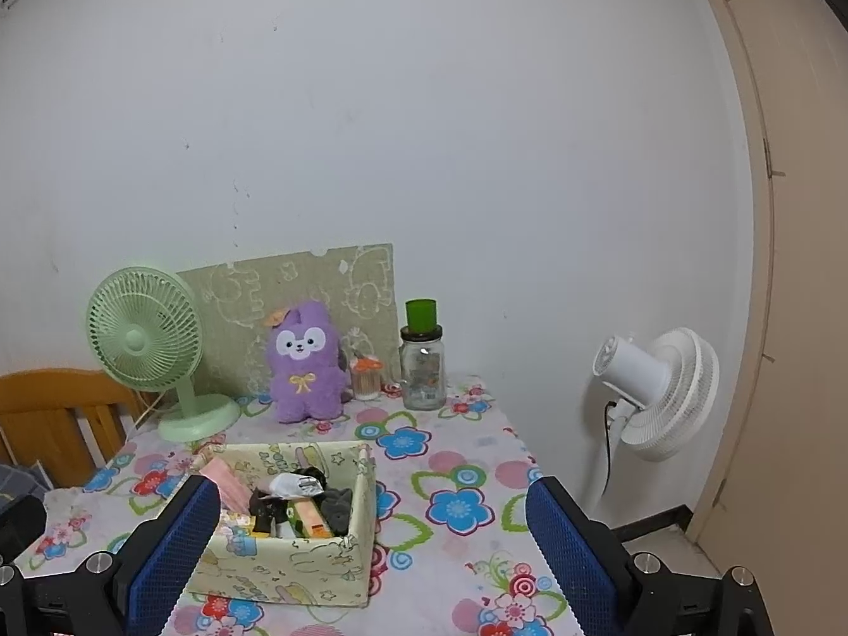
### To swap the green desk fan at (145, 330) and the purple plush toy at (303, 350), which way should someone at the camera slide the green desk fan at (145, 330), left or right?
right

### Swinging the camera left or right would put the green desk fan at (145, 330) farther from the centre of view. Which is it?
right

